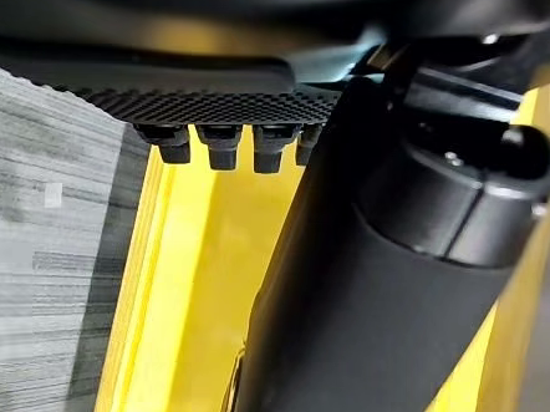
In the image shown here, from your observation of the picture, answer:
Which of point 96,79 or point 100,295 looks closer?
point 96,79

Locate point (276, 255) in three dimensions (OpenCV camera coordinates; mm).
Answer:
(0, 10, 76)

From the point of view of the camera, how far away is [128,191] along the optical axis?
0.647 m

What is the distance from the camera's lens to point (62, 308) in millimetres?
591

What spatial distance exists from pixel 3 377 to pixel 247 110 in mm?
663

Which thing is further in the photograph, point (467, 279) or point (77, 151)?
point (77, 151)

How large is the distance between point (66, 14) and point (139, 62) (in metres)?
0.012

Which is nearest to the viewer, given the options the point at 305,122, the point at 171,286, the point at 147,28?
the point at 147,28

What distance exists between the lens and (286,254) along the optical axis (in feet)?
0.227

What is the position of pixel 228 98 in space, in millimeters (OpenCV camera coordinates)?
(-10, -23, 81)

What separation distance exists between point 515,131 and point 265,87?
0.041 m

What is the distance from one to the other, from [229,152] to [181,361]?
0.428 metres

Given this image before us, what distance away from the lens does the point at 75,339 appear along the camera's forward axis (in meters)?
0.611

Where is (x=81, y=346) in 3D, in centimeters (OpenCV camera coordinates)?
(-32.7, 23.8, 62.0)

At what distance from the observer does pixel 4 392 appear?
0.543 meters

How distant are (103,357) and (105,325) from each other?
0.192ft

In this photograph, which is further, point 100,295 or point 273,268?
point 100,295

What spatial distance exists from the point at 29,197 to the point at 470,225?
2.027ft

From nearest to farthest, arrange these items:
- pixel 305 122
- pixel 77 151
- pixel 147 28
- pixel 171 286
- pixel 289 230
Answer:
pixel 147 28 < pixel 289 230 < pixel 305 122 < pixel 171 286 < pixel 77 151

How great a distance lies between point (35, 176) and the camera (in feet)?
1.757

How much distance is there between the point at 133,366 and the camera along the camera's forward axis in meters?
0.464

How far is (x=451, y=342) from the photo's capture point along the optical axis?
0.215 feet

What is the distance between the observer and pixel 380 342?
65 mm
